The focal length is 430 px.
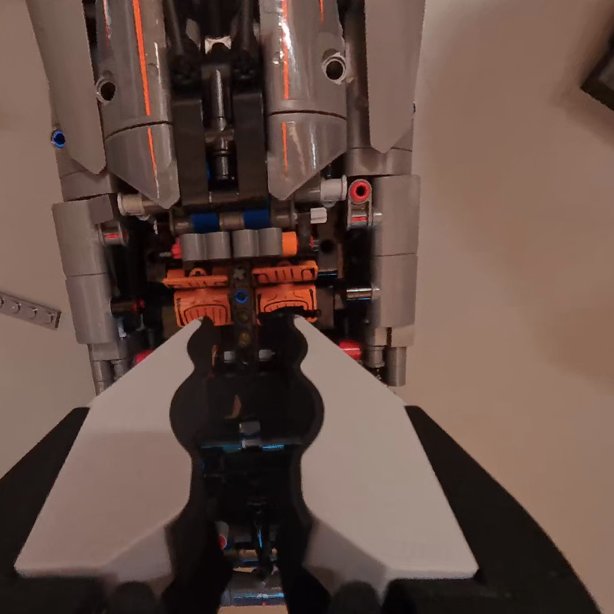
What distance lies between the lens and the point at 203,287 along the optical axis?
0.16 meters

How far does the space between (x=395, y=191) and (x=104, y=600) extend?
0.13 m

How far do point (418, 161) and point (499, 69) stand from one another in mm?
45

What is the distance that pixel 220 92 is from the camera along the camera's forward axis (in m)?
0.12

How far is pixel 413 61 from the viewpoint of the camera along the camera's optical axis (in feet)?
0.45

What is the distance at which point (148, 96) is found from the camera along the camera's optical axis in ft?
0.40

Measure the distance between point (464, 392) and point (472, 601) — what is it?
15.3 centimetres

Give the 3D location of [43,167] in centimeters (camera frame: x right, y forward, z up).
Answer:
(-11.9, 18.6, 6.1)

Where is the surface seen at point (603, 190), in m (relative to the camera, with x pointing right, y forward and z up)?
(0.118, 0.203, 0.045)

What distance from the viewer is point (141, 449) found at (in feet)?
0.25

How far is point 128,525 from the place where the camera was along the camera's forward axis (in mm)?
61

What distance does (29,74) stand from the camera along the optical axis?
185mm

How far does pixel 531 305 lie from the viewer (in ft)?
0.67

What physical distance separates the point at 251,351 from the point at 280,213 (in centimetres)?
4.9

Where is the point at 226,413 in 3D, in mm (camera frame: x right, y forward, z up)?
(-31, 153, -40)

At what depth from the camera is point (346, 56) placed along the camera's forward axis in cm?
13.6

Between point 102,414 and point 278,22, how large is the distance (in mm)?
107
